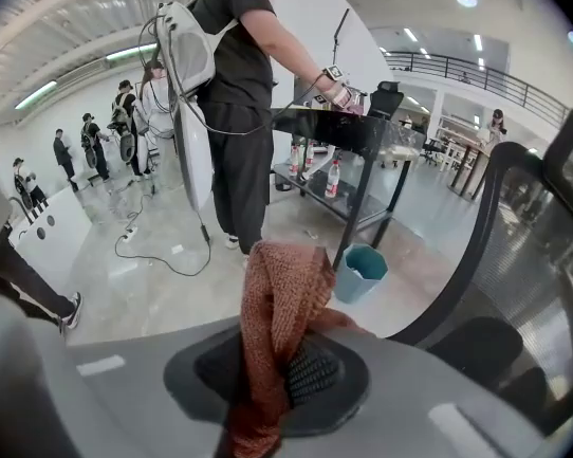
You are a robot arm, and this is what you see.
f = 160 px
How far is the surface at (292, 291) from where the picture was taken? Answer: I'd say 8.0 cm.
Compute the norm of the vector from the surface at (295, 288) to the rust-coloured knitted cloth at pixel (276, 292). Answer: 1.1 cm or so.
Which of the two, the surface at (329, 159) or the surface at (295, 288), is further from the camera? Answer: The surface at (329, 159) is deeper.
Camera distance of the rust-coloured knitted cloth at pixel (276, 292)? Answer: The depth is 8.2 cm.
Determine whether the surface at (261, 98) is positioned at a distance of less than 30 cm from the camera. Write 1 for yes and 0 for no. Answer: 0
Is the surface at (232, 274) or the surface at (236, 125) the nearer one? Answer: That's the surface at (236, 125).
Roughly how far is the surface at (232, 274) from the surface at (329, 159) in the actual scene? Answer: ~107.3 cm
